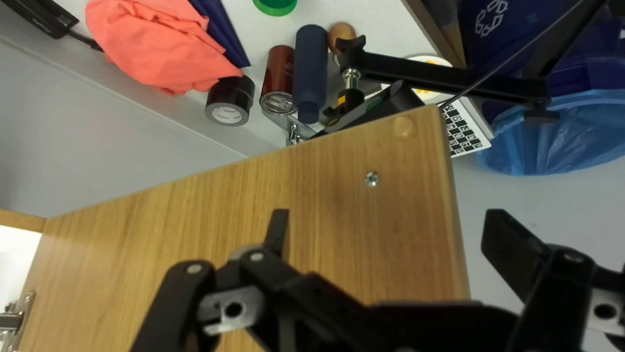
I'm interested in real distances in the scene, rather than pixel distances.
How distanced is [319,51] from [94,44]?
0.532 metres

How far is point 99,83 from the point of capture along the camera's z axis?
84.2 cm

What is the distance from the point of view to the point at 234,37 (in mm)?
802

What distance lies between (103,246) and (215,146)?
766 mm

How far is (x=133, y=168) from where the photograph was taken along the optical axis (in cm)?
85.5

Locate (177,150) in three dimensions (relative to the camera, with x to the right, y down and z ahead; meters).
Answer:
(-0.365, -0.069, 0.962)

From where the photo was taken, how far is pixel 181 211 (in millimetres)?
266

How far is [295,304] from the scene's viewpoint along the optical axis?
89 mm

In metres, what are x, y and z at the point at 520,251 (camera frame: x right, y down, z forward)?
(0.075, 0.027, 0.130)

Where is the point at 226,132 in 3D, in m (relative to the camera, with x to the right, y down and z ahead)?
(-0.263, -0.134, 1.082)

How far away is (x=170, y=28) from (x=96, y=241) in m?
0.559

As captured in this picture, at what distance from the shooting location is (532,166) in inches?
56.01

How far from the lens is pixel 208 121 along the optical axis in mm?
1045

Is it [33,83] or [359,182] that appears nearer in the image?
[359,182]

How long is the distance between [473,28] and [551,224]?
2.718ft

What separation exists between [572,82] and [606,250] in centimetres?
64.1

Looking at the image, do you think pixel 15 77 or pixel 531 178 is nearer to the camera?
pixel 15 77

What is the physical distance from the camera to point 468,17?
4.814 feet

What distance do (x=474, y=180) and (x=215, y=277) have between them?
1647 mm

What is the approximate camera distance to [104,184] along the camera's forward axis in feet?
2.617

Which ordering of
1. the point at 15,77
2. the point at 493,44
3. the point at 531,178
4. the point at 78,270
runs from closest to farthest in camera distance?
the point at 78,270 < the point at 15,77 < the point at 493,44 < the point at 531,178

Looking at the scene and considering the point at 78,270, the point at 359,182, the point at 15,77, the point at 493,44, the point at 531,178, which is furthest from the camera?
the point at 531,178
